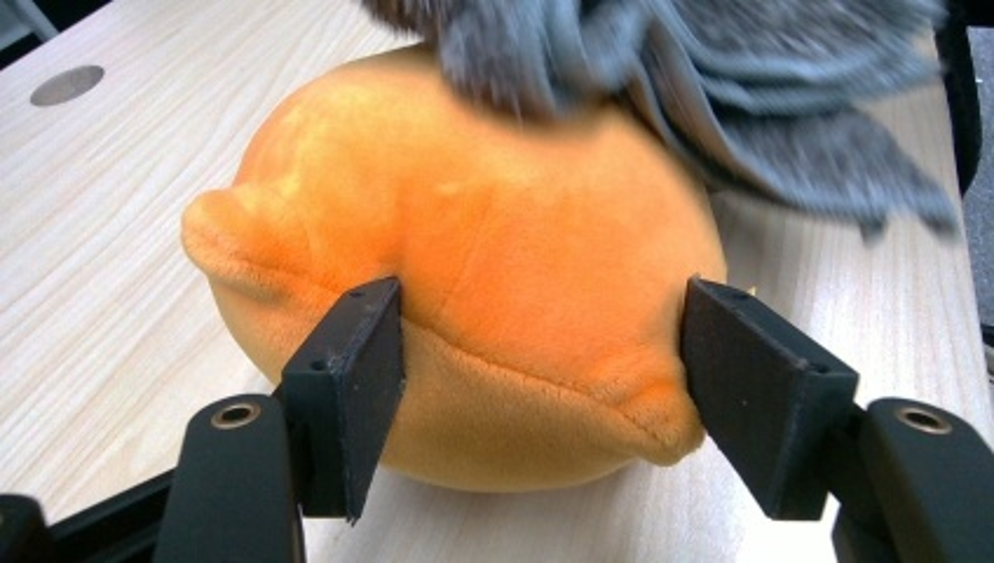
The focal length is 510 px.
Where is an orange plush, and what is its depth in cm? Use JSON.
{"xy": [535, 224], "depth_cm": 10.8}
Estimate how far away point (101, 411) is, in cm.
18.9
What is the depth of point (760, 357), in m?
0.075
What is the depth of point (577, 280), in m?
0.108
